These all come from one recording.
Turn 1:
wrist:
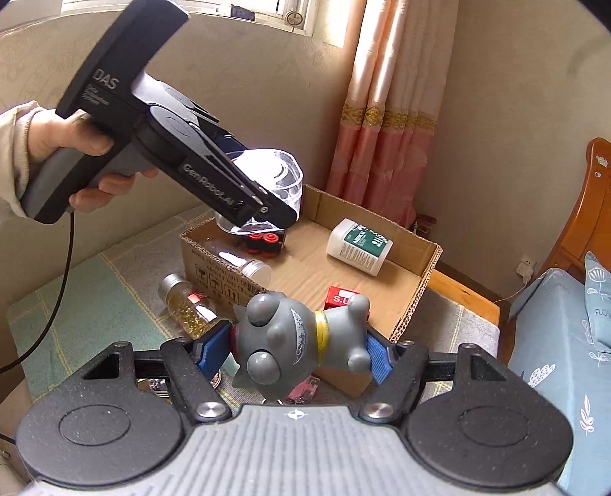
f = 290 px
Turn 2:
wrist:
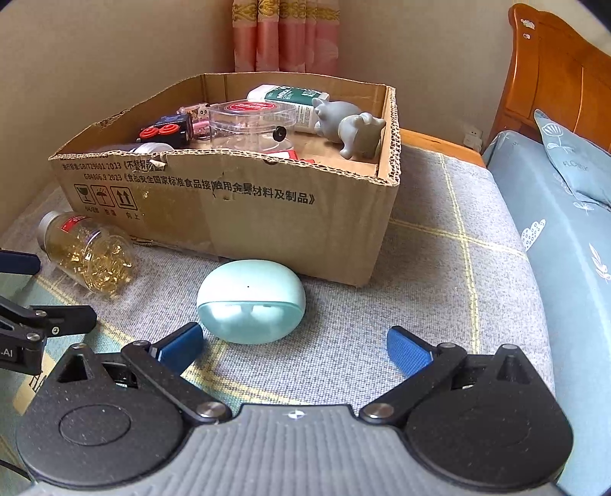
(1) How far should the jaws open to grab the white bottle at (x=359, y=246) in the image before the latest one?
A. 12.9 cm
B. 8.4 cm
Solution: B
